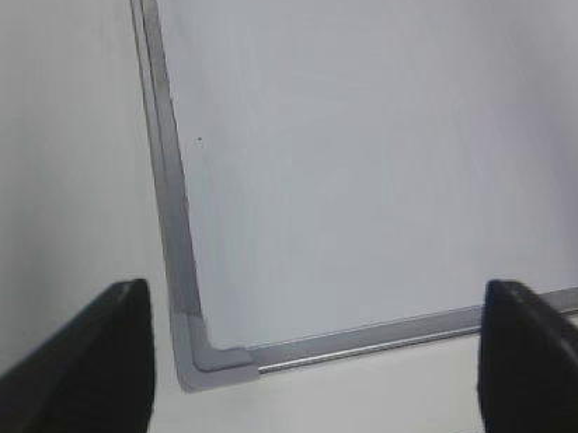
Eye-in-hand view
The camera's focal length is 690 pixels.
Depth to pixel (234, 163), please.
Approximately 46.4 cm

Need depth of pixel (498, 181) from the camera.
Approximately 47.8 cm

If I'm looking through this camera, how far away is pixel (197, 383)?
Approximately 42.5 cm

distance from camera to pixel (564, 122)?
Approximately 49.5 cm

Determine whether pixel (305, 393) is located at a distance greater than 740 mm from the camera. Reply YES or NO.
NO

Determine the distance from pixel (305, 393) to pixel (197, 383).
Approximately 6.6 cm

